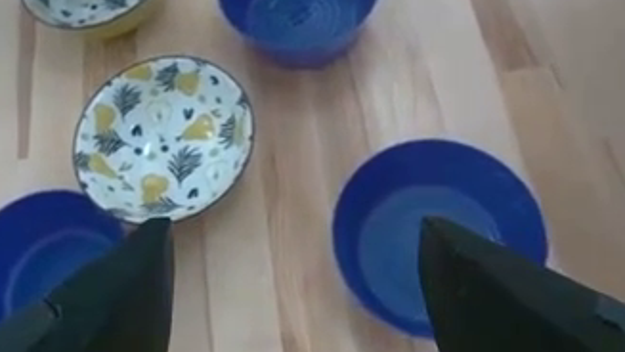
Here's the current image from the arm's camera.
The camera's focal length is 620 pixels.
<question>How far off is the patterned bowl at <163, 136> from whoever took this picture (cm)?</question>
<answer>43</answer>
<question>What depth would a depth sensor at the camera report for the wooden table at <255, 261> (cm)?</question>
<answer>40</answer>
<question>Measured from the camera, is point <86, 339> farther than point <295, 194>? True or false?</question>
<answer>False.</answer>
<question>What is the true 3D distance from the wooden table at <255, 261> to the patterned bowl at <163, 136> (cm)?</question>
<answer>11</answer>
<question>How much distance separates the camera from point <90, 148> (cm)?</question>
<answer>40</answer>
